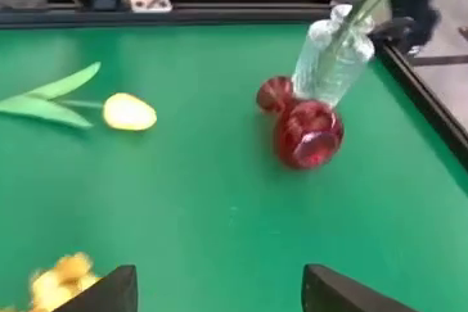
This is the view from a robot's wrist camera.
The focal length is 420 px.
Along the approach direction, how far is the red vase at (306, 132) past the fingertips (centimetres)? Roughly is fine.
31 centimetres from the fingertips.
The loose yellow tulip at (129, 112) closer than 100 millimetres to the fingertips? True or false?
False
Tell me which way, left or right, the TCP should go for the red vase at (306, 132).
From what I can see, right.
